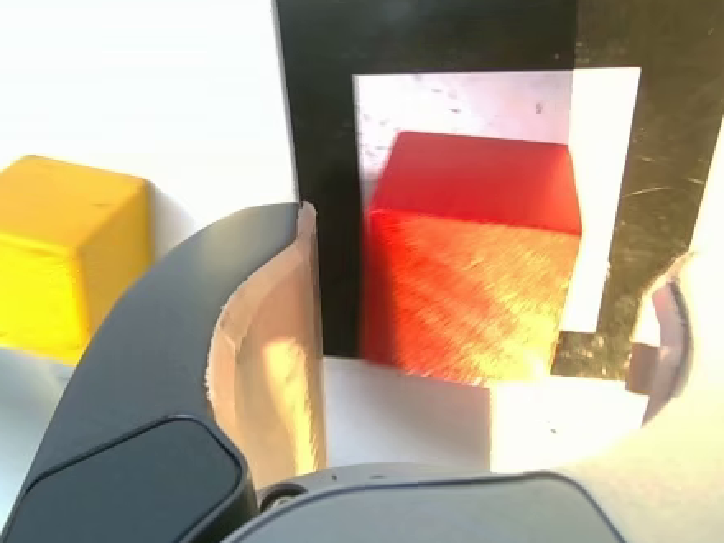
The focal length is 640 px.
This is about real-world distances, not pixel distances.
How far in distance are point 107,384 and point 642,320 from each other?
14.2 centimetres

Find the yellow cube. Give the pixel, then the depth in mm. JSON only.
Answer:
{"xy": [46, 250], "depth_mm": 147}

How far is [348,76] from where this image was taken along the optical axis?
15.3 centimetres

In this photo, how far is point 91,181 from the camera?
0.567 feet

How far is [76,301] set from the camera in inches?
6.08

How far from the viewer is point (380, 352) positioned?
134mm

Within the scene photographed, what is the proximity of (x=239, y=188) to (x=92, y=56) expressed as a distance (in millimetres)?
51

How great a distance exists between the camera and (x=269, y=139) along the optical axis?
165mm

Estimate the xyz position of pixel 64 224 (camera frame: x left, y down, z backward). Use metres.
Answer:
(0.074, -0.012, -0.155)

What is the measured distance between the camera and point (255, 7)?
5.79 inches

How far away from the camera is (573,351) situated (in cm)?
18.4

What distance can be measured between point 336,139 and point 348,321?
0.191ft

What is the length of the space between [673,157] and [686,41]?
0.083 ft

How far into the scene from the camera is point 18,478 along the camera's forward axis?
0.929 feet

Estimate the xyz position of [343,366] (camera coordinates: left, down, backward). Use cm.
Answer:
(0.6, 3.0, -20.4)

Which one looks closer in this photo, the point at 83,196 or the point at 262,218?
the point at 262,218

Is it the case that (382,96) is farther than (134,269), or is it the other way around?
(134,269)

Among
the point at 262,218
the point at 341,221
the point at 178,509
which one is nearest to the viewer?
the point at 178,509

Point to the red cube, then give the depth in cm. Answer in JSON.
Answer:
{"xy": [478, 262], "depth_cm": 11.9}
